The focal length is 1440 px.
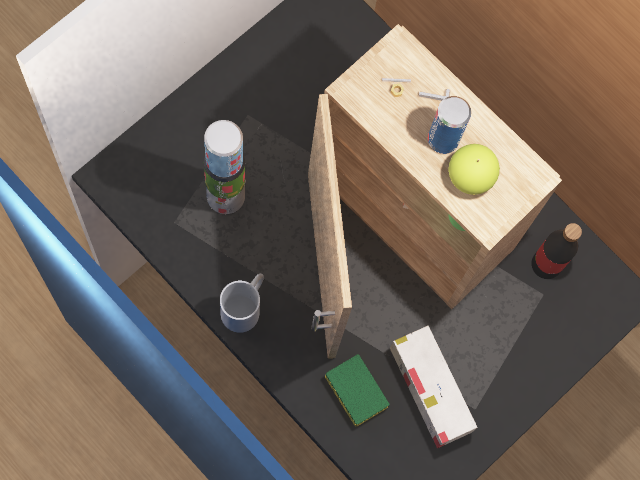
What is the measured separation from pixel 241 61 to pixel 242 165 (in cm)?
36.6

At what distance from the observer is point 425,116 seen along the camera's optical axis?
7.808 feet

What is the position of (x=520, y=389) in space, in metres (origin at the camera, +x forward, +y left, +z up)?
(2.703, -0.378, -0.282)

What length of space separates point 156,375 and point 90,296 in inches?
7.59

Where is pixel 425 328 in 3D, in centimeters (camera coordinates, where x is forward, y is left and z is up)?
(265.5, -19.5, -16.4)

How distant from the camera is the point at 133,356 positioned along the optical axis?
8.912 ft

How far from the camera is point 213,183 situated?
258.2cm

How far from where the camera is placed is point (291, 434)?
11.831ft

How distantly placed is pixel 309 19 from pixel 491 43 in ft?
1.520

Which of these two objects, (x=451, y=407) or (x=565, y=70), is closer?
(x=451, y=407)

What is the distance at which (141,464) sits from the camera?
356.6 centimetres

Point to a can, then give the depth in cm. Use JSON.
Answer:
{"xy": [224, 148], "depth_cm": 243.9}

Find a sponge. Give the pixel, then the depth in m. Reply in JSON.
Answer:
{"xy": [357, 390], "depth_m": 2.654}

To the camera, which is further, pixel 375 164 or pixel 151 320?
pixel 151 320

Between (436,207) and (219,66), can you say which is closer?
(436,207)

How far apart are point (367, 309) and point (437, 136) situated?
0.531 meters

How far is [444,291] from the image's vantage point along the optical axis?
2.731 m

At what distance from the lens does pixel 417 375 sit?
103.54 inches

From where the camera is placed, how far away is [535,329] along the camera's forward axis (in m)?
2.736
